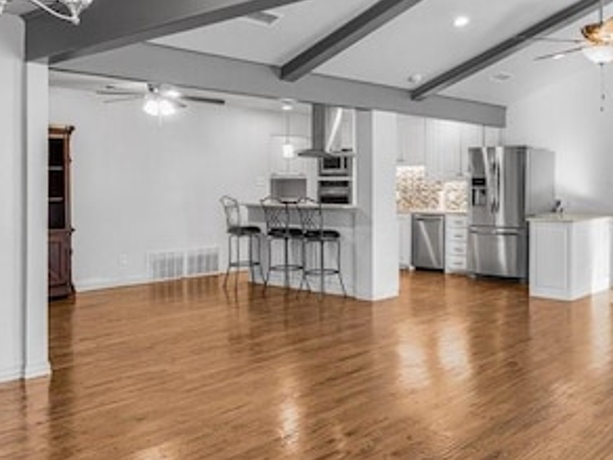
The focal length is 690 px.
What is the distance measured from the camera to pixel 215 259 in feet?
36.4

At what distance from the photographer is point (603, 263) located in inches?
318

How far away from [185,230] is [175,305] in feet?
8.47

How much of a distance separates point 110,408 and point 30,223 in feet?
5.21

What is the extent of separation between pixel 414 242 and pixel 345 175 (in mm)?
2691

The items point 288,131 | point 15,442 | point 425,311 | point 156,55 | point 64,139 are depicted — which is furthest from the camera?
point 288,131

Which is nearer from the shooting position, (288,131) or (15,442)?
(15,442)

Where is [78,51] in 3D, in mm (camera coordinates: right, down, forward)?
(-1463, -1195, 4887)

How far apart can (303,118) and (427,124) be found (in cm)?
230

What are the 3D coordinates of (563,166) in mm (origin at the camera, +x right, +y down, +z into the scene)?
(3553, -861, 9023)

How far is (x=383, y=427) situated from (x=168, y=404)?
4.73 feet

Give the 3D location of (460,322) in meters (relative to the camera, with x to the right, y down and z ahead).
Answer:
(1.52, 0.91, 6.68)

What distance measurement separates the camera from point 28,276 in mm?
5464

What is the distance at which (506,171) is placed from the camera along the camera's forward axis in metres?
8.97

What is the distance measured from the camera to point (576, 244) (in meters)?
7.53

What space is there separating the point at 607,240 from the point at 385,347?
3996 millimetres

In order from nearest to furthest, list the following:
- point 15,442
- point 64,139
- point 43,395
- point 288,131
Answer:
point 15,442, point 43,395, point 64,139, point 288,131

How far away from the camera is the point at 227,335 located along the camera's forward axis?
661 centimetres

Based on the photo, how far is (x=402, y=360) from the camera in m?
5.36

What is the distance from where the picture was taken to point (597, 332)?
5.91 m

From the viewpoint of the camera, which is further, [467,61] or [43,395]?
[467,61]

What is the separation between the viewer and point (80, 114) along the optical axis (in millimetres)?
9668
